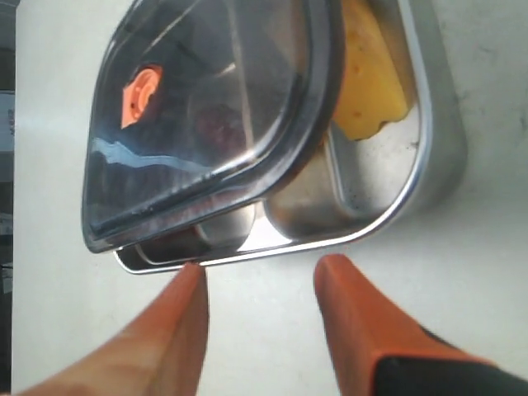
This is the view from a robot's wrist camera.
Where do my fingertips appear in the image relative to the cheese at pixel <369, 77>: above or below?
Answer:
below
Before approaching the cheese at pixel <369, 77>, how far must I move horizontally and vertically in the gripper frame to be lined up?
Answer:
right 4.6cm; up 5.3cm
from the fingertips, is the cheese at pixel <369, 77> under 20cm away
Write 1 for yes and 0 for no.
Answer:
1
